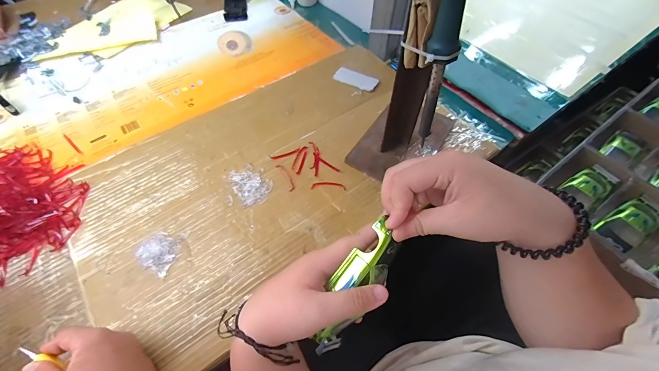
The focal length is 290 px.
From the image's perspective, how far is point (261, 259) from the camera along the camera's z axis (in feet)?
1.073

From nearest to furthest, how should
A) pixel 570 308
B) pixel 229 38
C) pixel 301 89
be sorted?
pixel 570 308 < pixel 301 89 < pixel 229 38

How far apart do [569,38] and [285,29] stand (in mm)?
596

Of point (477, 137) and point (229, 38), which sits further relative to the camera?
point (229, 38)

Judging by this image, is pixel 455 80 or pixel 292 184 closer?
pixel 292 184

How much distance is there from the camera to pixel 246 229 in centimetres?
34.7

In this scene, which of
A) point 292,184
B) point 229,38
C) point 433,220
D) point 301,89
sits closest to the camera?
point 433,220

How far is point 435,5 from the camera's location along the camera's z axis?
22.5cm

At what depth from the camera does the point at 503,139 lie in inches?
16.73

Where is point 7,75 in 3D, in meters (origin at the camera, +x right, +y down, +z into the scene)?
(-0.555, -0.190, 0.497)

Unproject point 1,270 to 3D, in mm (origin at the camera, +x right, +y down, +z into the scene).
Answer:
(-368, 95, 324)

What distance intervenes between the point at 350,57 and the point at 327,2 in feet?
0.668

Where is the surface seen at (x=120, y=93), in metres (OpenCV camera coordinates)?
(-0.346, -0.153, 0.477)

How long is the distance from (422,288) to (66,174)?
523 millimetres

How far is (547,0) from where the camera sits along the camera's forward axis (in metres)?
0.638

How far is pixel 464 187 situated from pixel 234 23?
586mm

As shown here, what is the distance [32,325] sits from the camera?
297 millimetres

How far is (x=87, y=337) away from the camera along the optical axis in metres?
0.237

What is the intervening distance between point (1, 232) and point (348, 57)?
1.774 ft

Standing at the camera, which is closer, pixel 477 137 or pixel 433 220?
pixel 433 220

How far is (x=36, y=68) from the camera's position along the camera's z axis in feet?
1.664

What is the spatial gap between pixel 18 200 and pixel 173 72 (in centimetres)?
28.9

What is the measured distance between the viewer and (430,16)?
235 millimetres
